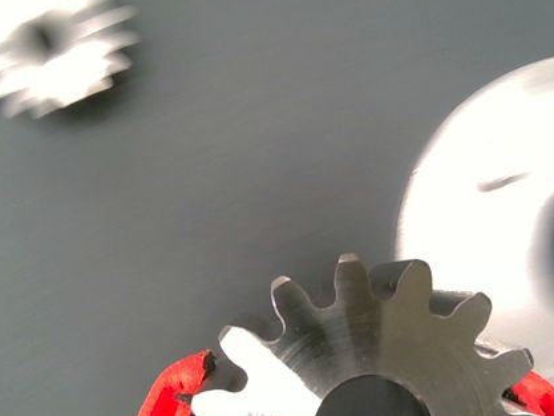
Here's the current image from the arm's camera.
What is the depth value of the point at (380, 76)? (Unit: centimetres) No need to be exact.
19
How far off is the smaller gear seen at (44, 39) from whoever took this picture? (Unit: centimetres) No need to be exact.
17
Quick one: depth of the round steel plate seen at (492, 188)? (Unit: centimetres) No need to be exact.
19
Please report the distance between the lens and the point at (522, 1). (Unit: centimetres) No need to be exact.
19
Find the depth of the point at (129, 338). (Unit: centimetres) No need to be exact.
18
